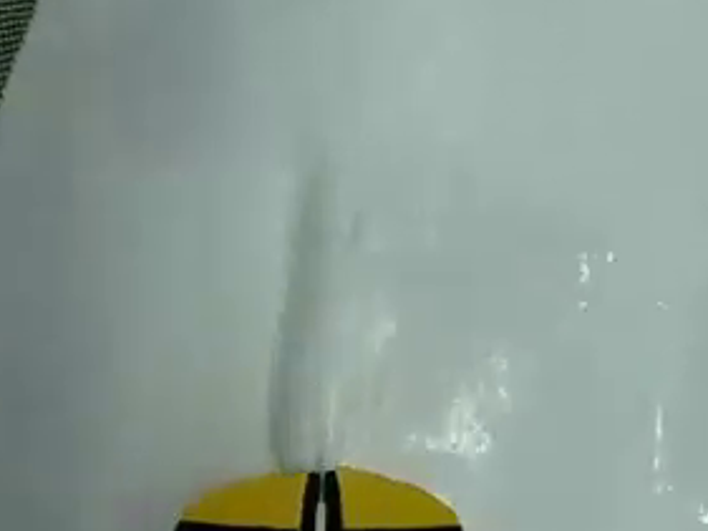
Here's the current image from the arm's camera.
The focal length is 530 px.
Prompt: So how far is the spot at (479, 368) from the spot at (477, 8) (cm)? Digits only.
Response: 16.3

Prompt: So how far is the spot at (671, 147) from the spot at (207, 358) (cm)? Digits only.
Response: 22.7

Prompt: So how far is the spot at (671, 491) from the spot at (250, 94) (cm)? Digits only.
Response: 22.3

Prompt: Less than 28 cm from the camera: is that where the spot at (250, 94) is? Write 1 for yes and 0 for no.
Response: 1

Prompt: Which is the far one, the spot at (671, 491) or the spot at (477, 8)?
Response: spot at (477, 8)

